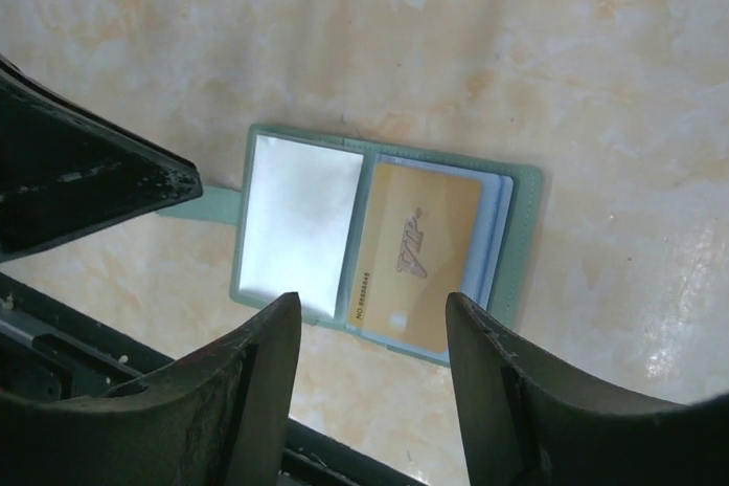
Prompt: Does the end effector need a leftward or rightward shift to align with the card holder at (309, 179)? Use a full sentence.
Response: Aligning the TCP with the card holder requires a shift to the left.

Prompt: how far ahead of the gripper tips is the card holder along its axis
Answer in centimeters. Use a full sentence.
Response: The approach depth from the fingertips to the card holder is about 9.0 cm.

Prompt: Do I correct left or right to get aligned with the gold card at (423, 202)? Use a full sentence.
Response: To line up with the gold card, the gripper must shift right.

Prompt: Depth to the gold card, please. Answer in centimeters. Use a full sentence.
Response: From the lens, the gold card is about 22.0 cm away.

